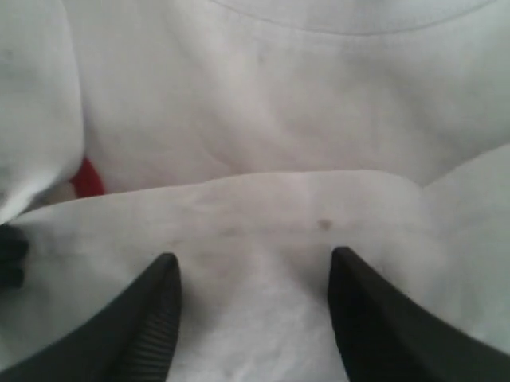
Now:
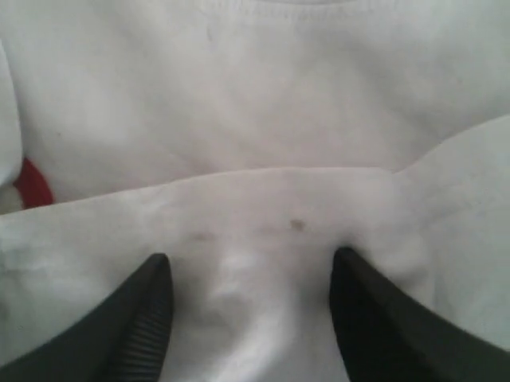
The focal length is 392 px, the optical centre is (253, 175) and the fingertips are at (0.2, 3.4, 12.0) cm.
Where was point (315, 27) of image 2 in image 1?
[357, 54]
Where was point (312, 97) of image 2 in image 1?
[349, 114]
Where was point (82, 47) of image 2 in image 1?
[142, 59]
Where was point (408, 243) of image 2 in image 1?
[431, 248]
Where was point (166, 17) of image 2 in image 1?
[221, 39]
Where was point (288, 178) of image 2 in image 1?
[317, 181]
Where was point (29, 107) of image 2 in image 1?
[91, 109]
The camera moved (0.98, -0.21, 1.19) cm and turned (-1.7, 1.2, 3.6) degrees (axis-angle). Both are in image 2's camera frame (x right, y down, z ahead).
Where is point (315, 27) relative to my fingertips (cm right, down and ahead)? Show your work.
In image 1: (357, 54)
Lens distortion: small
Without the rotation = (357, 54) rotated by (1.7, -1.2, -3.6) degrees = (341, 36)
Parallax in x = 341 − 315 = 26 px
Pixels from centre = 341 − 253 = 88 px
Depth = (focal length × move right − pixels from centre × move ahead) ÷ parallax = (392 × 0.98 − 88 × 1.19) ÷ 26 = (384.16 − 104.72) ÷ 26 = 279.44 ÷ 26 = 10.7 cm
Right of the camera = (x − centre x) × depth ÷ focal length = (315 − 253) × 10.7 ÷ 392 = 1.7 cm
Down from the camera = (y − centre y) × depth ÷ focal length = (27 − 175) × 10.7 ÷ 392 = -4.0 cm
Offset = (right, down, depth) − fingertips = (1.7, -4.0, 10.7) − (0.2, 3.4, 12.0) = (1.5, -7.4, -1.3) cm
Is that point where the fingertips would close? no
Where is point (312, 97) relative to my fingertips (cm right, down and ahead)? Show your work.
In image 1: (349, 114)
Lens distortion: small
Without the rotation = (349, 114) rotated by (1.7, -1.2, -3.6) degrees = (336, 97)
Parallax in x = 336 − 312 = 24 px
Pixels from centre = 336 − 253 = 83 px
Depth = (focal length × move right − pixels from centre × move ahead) ÷ parallax = (392 × 0.98 − 83 × 1.19) ÷ 24 = (384.16 − 98.77) ÷ 24 = 285.39 ÷ 24 = 11.9 cm
Right of the camera = (x − centre x) × depth ÷ focal length = (312 − 253) × 11.9 ÷ 392 = 1.8 cm
Down from the camera = (y − centre y) × depth ÷ focal length = (97 − 175) × 11.9 ÷ 392 = -2.4 cm
Offset = (right, down, depth) − fingertips = (1.8, -2.4, 11.9) − (0.2, 3.4, 12.0) = (1.6, -5.8, -0.1) cm
Is that point where the fingertips would close? no
